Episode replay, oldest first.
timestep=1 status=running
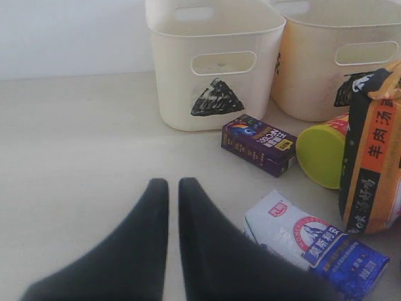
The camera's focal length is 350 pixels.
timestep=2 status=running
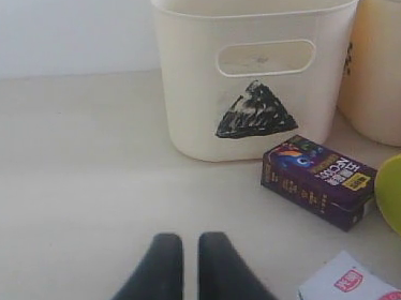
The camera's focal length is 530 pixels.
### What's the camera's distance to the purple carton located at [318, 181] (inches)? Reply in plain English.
The z-distance from the camera to the purple carton located at [318, 181] is 15.8 in.

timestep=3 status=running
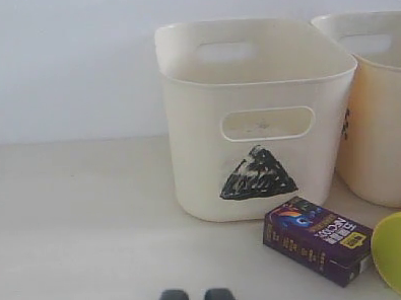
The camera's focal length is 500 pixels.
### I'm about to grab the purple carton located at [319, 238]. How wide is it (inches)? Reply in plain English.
Width-wise, the purple carton located at [319, 238] comes in at 2.2 in.

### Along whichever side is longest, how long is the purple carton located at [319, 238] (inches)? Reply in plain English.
The length of the purple carton located at [319, 238] is about 3.7 in.

